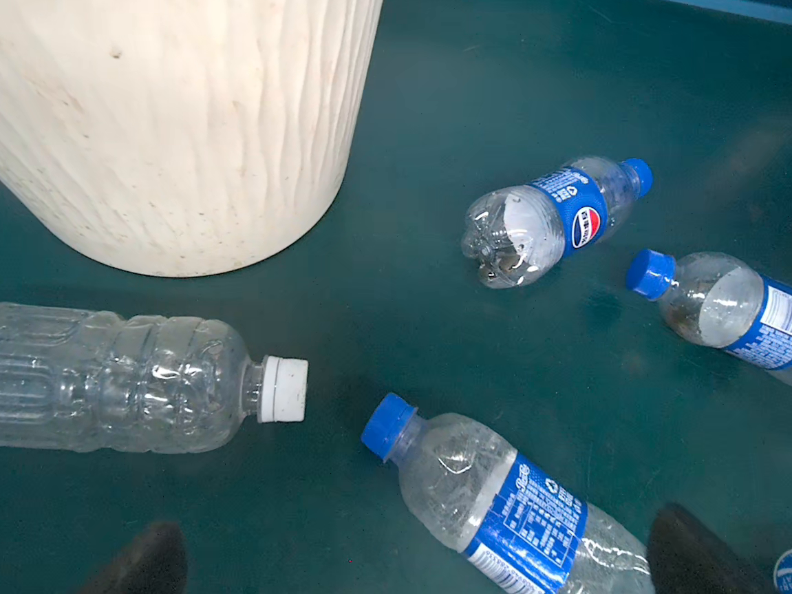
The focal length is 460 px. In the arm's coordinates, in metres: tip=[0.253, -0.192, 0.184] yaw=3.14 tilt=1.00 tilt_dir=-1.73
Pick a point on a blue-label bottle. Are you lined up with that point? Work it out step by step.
Blue-label bottle: pixel (500, 516)
Spot straight below the gripper: (333, 531)
Gap right in the picture ≈ 0.071 m
Gap up in the picture ≈ 0.004 m
Picture right, in the arm's axes = (cos(yaw), sin(yaw)) = (cos(3.14), sin(3.14)) = (-1.000, 0.002)
Picture up, in the arm's axes = (-sin(yaw), cos(yaw)) = (-0.002, -1.000)
Move = gap right × picture right + gap up × picture up = 0.071 × (-1.000, 0.002) + 0.004 × (-0.002, -1.000) = (-0.071, -0.004) m
Goal = tip + move = (0.253, -0.192) + (-0.071, -0.004) = (0.182, -0.196) m
Distance to move = √((-0.071)² + (-0.004)²) = 0.071 m
Lined up (within 0.02 m)? 0.071 ≥ 0.02, so no
